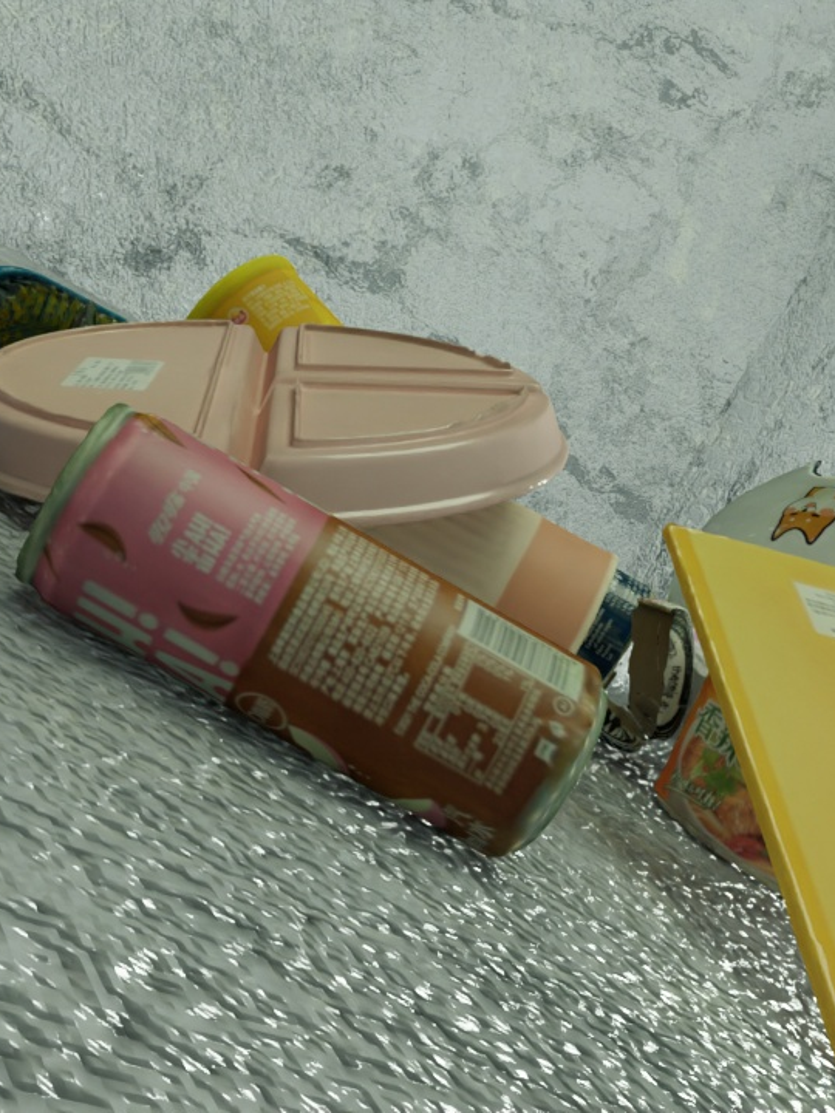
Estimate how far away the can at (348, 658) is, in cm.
36.9
